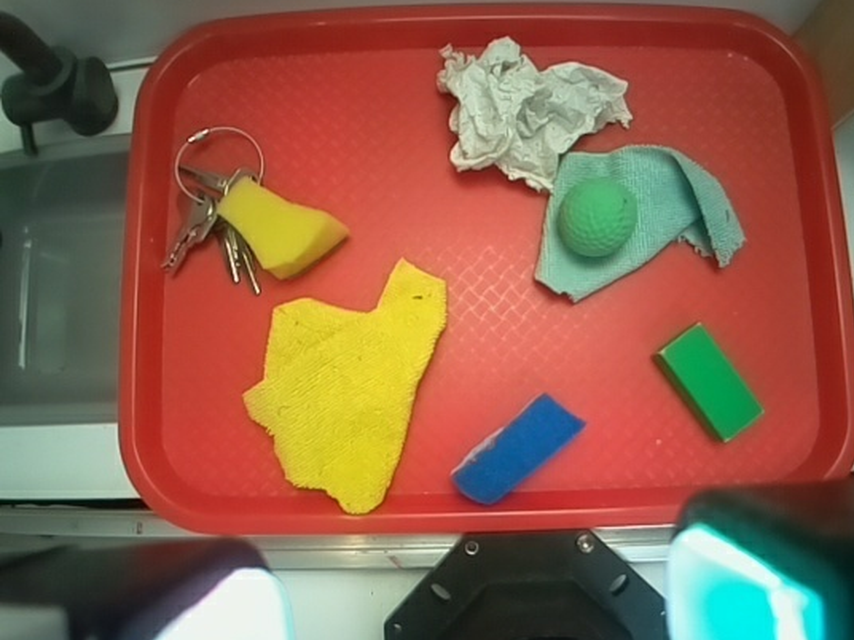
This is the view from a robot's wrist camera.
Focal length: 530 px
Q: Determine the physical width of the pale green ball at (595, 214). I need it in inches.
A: The pale green ball at (595, 214) measures 1.5 in across.
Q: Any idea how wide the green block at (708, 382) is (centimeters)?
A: The true width of the green block at (708, 382) is 3.2 cm.
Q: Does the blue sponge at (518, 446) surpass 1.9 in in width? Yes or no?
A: No
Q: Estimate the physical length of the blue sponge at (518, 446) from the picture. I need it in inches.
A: End to end, the blue sponge at (518, 446) spans about 2.8 in.
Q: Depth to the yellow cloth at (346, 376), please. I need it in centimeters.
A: The distance from the camera to the yellow cloth at (346, 376) is 28.4 cm.
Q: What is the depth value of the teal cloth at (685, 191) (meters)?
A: The teal cloth at (685, 191) lies at roughly 0.285 m from the camera.
